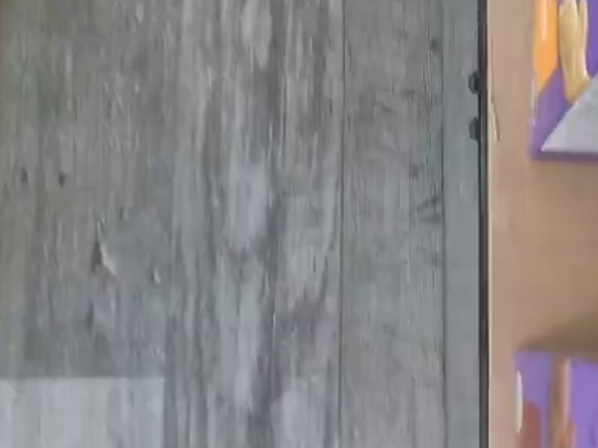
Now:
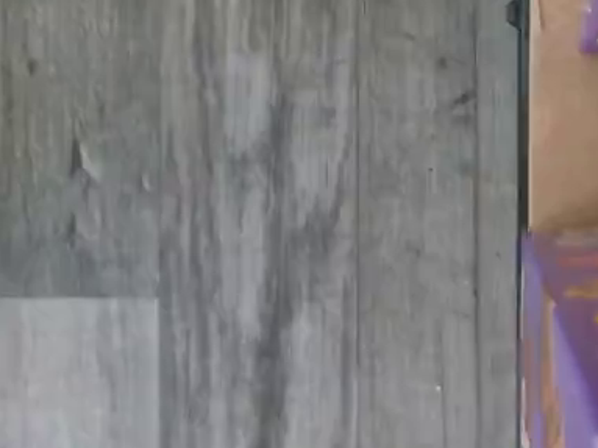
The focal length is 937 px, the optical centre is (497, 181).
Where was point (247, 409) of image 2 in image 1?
out of view
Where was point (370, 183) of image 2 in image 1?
[352, 274]
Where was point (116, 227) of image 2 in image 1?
[130, 314]
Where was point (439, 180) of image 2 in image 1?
[411, 270]
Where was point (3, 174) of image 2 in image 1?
[33, 269]
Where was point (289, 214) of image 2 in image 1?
[281, 300]
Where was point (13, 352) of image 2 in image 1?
[33, 426]
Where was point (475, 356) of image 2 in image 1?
[442, 425]
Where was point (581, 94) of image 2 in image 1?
[529, 192]
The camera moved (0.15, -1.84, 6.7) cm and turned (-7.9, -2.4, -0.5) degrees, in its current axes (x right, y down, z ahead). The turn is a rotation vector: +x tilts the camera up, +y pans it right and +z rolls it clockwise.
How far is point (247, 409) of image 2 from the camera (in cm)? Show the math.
Same point in image 1: out of view, so can't triangulate
Depth by eye ≈ 36.7 cm
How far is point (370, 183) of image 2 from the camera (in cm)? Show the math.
Same point in image 1: (352, 274)
Lens distortion: small
Corrected for the turn = (352, 274) rotated by (7.9, 2.4, 0.5) degrees = (392, 143)
Disparity in y = 143 − 183 = -40 px
Pixels from centre = 143 − 181 = -38 px
Depth = (focal length × move down − pixels from centre × move ahead) / disparity = (937 × (-1.84) − (-38) × 6.7) / (-40) = (-1724.08 − (-254.6)) / (-40) = -1469.48 / (-40) = 36.7 cm
